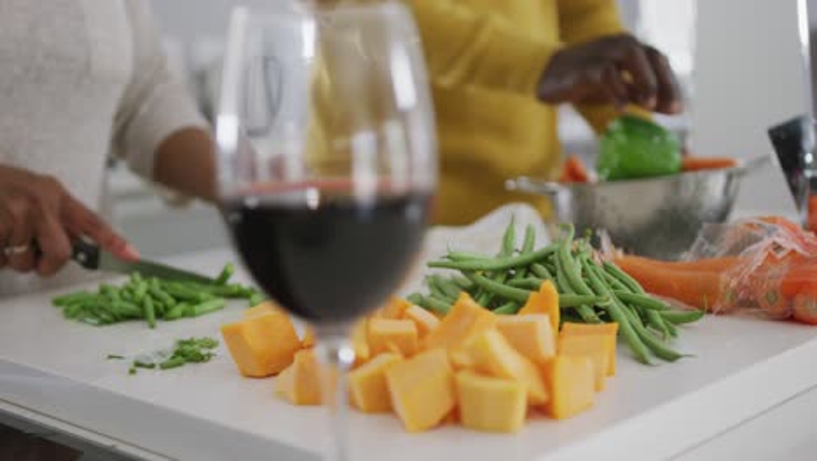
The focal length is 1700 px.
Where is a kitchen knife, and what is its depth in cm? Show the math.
Pixel: (128, 268)
Opposite edges: (72, 254), (213, 282)
Apparent size = √((213 - 72)² + (282 - 254)²) = 144 px
Real size ≈ 15.9 cm
Distance = focal length · real size / apparent size = 1700 · 15.9 / 144 = 187.7 cm
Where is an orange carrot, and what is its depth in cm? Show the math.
Pixel: (688, 264)
Opposite edges: (617, 261), (735, 264)
Apparent size = √((735 - 617)² + (264 - 261)²) = 118 px
Real size ≈ 10.9 cm
Distance = focal length · real size / apparent size = 1700 · 10.9 / 118 = 157.0 cm
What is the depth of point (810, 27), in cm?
224.1
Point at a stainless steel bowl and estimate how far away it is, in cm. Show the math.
Pixel: (646, 206)
Opposite edges: (507, 185), (734, 203)
Apparent size = √((734 - 507)² + (203 - 185)²) = 228 px
Real size ≈ 25.0 cm
Distance = focal length · real size / apparent size = 1700 · 25.0 / 228 = 186.4 cm
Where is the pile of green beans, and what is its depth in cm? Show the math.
Pixel: (573, 287)
Opposite edges: (430, 262), (699, 318)
Apparent size = √((699 - 430)² + (318 - 262)²) = 275 px
Real size ≈ 24.0 cm
Distance = focal length · real size / apparent size = 1700 · 24.0 / 275 = 148.4 cm
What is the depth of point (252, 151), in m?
1.098
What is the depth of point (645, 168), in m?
1.953
